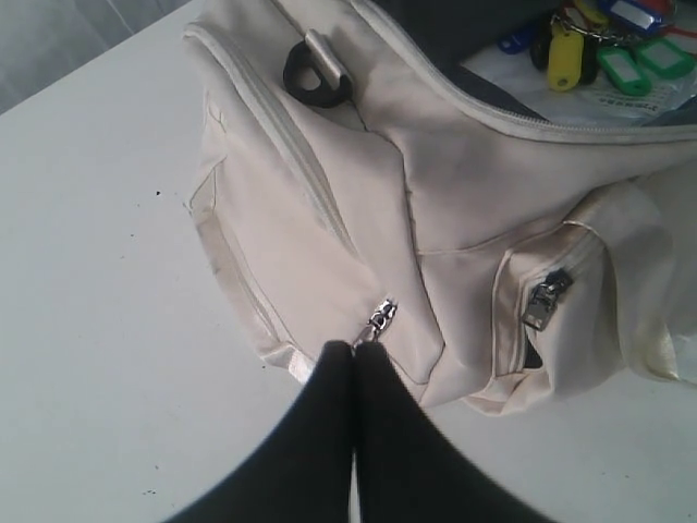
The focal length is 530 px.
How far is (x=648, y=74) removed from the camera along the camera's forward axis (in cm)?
37.0

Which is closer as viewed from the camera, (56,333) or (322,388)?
(322,388)

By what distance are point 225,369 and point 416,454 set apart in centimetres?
35.6

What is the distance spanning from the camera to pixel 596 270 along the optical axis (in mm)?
230

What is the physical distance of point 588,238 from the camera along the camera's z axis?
22.8 centimetres

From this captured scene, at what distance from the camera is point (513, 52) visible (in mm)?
405

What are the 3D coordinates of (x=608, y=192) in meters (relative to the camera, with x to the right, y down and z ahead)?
(0.112, -0.019, 0.231)

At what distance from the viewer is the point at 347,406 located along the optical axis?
8.9 centimetres

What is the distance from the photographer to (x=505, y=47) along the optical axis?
0.407 meters

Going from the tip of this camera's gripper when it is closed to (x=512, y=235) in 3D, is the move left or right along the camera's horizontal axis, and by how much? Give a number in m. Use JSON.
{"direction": "right", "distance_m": 0.067}

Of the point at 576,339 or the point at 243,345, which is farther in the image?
the point at 243,345

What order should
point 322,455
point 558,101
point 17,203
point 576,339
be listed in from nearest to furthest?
point 322,455 < point 576,339 < point 558,101 < point 17,203

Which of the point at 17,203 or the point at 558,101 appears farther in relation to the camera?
the point at 17,203

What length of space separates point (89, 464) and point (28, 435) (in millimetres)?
61

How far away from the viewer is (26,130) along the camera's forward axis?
58.8cm

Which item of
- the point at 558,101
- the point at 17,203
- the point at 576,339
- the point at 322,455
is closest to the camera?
the point at 322,455

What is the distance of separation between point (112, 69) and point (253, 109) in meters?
0.430

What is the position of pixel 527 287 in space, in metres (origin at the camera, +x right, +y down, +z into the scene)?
(0.078, 0.021, 0.232)

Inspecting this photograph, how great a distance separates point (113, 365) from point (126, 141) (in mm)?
237

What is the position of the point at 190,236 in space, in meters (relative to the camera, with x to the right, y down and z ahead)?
(-0.139, 0.000, 0.476)

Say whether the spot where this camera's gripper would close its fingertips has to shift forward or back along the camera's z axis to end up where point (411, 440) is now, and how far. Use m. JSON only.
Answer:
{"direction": "back", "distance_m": 0.042}

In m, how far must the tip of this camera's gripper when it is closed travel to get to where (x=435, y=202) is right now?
0.112

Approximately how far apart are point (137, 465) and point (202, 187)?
22.0 cm

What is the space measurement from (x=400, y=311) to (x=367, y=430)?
0.733 ft

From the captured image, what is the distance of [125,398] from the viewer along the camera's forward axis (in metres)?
0.413

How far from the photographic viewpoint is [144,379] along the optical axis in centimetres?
41.7

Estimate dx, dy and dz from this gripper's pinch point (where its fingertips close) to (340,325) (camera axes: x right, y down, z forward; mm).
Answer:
(-6, 23, 217)
